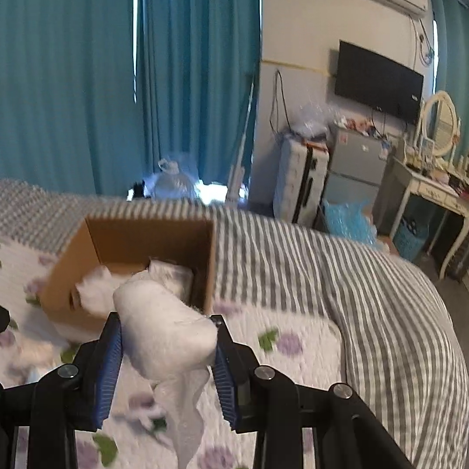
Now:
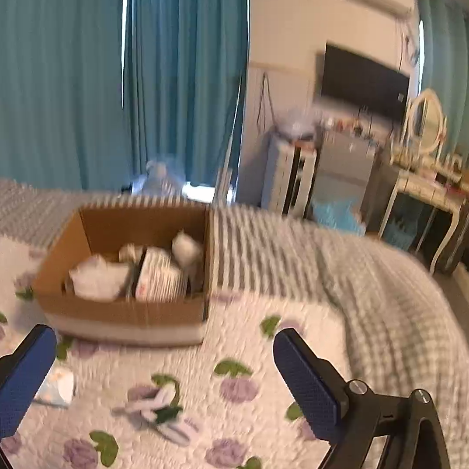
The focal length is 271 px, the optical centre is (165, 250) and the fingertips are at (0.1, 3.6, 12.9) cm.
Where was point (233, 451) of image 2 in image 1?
[224, 459]
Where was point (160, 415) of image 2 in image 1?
[157, 423]
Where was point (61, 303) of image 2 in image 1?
[69, 313]
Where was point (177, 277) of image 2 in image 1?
[179, 291]
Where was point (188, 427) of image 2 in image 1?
[182, 435]
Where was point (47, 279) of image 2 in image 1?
[56, 288]
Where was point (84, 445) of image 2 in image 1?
[87, 446]
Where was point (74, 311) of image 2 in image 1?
[80, 322]
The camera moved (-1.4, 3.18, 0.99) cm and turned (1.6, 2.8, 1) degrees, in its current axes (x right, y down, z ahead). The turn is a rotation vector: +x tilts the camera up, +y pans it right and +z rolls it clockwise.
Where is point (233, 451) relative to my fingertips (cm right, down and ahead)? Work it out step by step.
Match in image 1: (224, 459)
Lens distortion: large, but it mostly cancels out here
Without the rotation = (224, 459) rotated by (-1.6, -2.8, -1) degrees = (215, 468)
Disparity in x = 215 − 233 = -18 px
Pixels from centre = 215 − 165 = 50 px
Depth = (focal length × move right − pixels from centre × move ahead) ÷ disparity = (271 × (-1.4) − 50 × 0.99) ÷ (-18) = (-379.4 − 49.5) ÷ (-18) = -428.9 ÷ (-18) = 23.8 cm
Right of the camera ≈ 7.8 cm
Down from the camera ≈ 22.9 cm
Offset = (right, down, depth) − fingertips = (7.8, 22.9, 23.8) − (0.1, 3.6, 12.9) = (7.7, 19.3, 10.9) cm
Between the fingers? no
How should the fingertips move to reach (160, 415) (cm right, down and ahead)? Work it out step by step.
Match in image 1: (157, 423)
Lens distortion: too large to triangulate
Depth by eye ≈ 27.2 cm
Right of the camera ≈ -0.5 cm
Down from the camera ≈ 19.2 cm
Offset = (right, down, depth) − fingertips = (-0.5, 19.2, 27.2) − (0.1, 3.6, 12.9) = (-0.6, 15.6, 14.3) cm
Between the fingers? no
